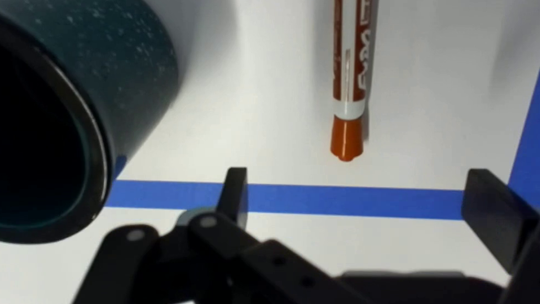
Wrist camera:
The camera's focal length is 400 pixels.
Q: Which sits further from the lens, the cup or pixel column 345, row 235?
A: Pixel column 345, row 235.
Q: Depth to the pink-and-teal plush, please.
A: Not found.
Q: How distant is pixel column 342, row 298 from pixel column 378, row 202?
A: 18.5 centimeters.
